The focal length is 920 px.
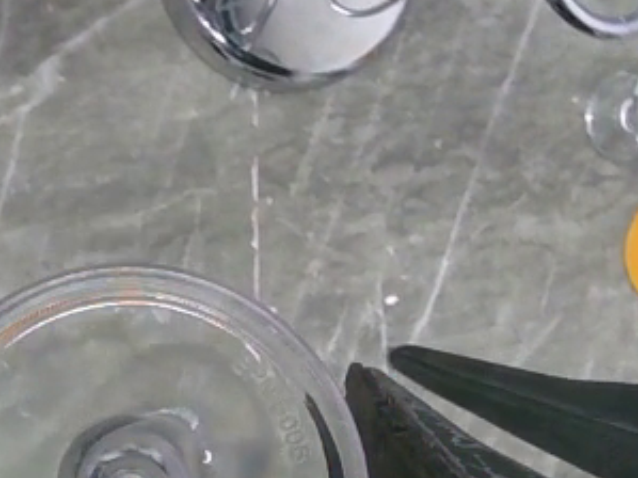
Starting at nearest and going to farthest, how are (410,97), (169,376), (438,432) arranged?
1. (438,432)
2. (169,376)
3. (410,97)

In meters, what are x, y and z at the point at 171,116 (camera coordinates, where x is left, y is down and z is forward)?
(0.080, -0.065, 0.488)

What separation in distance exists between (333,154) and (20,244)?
0.183 meters

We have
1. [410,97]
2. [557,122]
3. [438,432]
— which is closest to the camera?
[438,432]

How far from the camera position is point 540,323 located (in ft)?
1.969

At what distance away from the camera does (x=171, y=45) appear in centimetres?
48.5

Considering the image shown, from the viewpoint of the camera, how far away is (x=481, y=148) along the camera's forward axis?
57.3 cm

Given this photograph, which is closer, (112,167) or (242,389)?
(242,389)

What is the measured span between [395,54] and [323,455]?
0.429 metres

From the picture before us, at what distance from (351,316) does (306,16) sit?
0.562 ft

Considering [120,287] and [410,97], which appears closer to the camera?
[120,287]

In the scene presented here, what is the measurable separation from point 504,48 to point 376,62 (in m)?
0.086

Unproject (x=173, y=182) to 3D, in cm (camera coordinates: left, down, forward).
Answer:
(7.9, -3.0, 49.1)

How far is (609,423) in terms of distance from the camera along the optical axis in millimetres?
204

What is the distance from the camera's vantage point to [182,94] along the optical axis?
0.490m

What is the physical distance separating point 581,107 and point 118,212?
0.300m

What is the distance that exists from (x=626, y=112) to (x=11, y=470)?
21.28 inches

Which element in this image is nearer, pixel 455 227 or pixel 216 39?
pixel 216 39

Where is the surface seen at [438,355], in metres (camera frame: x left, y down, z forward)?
(-0.027, 0.028, 0.226)

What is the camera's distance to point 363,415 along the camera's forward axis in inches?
5.44

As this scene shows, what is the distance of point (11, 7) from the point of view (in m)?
0.448

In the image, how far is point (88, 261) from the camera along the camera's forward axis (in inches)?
18.62

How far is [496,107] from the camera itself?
576 mm
